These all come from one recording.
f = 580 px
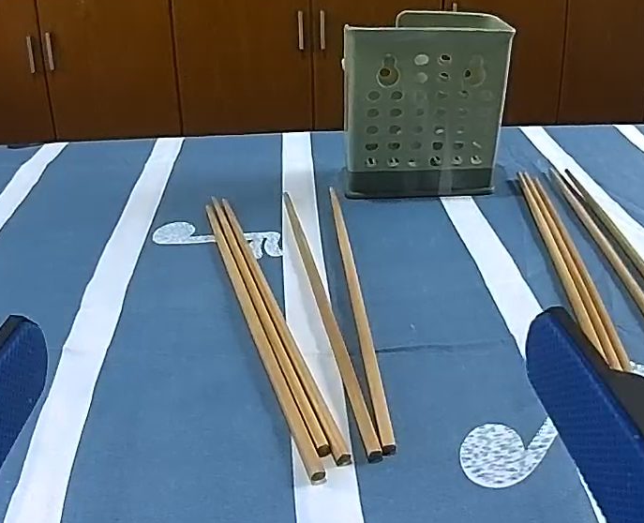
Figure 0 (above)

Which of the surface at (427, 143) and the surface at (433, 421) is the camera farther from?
surface at (427, 143)
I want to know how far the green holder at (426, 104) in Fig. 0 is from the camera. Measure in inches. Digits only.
17.2
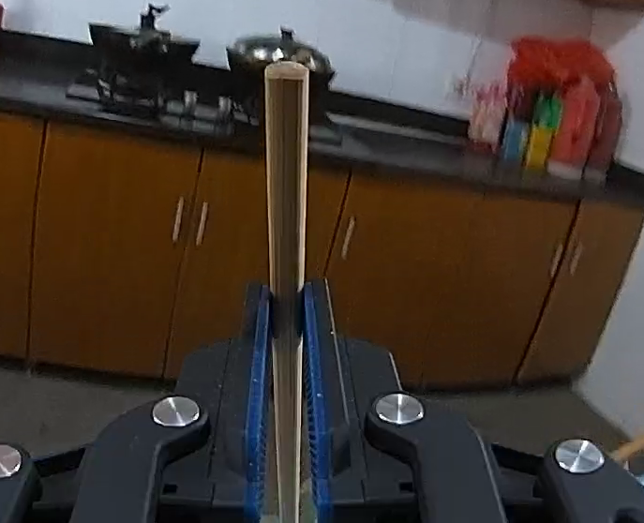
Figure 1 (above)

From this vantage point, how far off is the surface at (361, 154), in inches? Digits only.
58.1
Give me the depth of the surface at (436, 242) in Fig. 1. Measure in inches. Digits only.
63.9
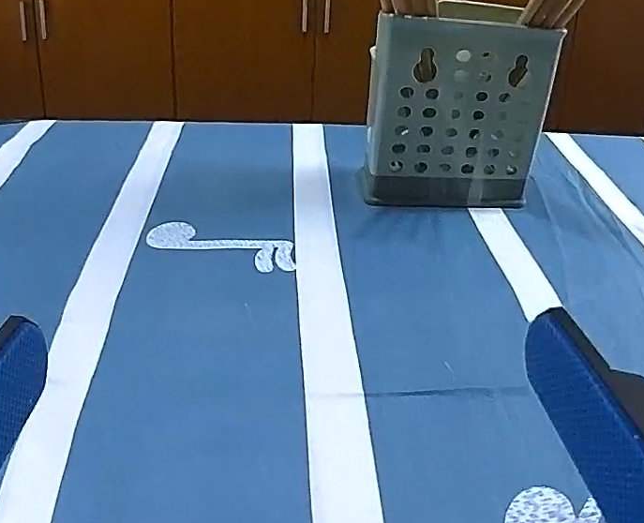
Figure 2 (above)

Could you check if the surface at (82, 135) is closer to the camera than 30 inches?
yep
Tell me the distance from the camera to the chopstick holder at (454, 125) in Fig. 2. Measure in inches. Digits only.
15.6
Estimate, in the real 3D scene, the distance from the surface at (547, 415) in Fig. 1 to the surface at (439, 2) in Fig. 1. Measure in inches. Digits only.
60.7
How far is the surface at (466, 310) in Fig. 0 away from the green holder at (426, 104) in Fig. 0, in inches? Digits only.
6.8
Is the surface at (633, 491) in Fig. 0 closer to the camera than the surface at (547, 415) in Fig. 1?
yep
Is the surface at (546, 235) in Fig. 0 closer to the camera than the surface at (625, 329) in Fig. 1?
yep
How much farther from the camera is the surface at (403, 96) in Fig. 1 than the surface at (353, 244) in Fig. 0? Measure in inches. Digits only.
62.7
